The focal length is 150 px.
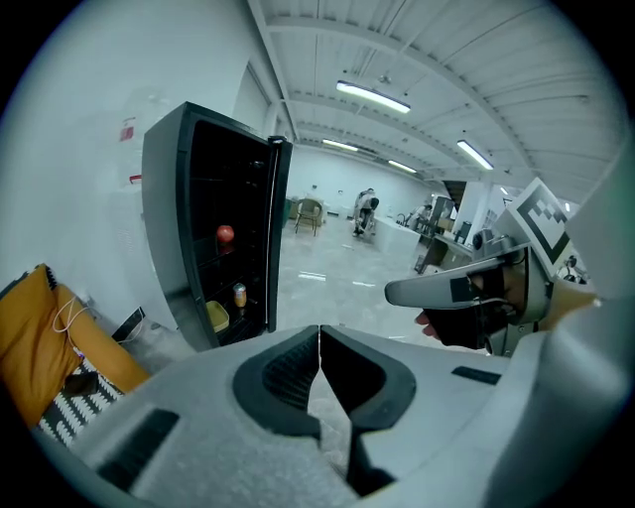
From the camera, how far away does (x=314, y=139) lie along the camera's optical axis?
436.5cm

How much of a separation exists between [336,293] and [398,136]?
13.718ft

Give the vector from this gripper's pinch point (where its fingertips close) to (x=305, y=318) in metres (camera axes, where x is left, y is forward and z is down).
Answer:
(0.100, 0.953, 0.434)

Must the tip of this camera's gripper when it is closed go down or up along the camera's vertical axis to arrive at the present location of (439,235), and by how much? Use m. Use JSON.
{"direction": "up", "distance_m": 0.337}

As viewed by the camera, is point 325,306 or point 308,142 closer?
point 325,306

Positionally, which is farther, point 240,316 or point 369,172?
point 369,172

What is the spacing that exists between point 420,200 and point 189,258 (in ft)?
20.762

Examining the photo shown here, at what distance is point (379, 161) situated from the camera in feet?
14.532

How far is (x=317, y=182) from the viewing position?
4.802 meters

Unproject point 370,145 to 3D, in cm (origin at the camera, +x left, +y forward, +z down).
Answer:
(-158.1, 376.9, -323.7)

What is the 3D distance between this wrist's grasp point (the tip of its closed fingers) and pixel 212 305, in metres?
0.768

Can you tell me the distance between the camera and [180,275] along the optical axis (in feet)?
1.090

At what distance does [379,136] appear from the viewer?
10.922 ft

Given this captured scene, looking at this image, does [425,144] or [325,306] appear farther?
[425,144]

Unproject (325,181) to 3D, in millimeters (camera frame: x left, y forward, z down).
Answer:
(-285, 4781, -2465)

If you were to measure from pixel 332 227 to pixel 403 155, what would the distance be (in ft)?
10.673

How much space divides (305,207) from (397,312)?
2.657m

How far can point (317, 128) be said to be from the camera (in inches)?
143.72

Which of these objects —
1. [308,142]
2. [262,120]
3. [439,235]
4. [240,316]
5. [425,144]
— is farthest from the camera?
[308,142]

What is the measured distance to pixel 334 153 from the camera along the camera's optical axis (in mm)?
4469

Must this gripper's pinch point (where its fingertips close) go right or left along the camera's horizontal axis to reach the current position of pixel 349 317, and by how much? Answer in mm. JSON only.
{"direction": "right", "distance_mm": 255}

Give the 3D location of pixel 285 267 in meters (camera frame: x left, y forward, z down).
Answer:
(0.370, 1.694, 0.157)

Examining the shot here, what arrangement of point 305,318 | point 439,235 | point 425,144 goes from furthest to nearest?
point 425,144, point 439,235, point 305,318

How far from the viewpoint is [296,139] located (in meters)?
4.397

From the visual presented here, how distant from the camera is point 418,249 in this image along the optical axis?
3.619 metres

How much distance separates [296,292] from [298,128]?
4.736 metres

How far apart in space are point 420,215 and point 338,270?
4.327 metres
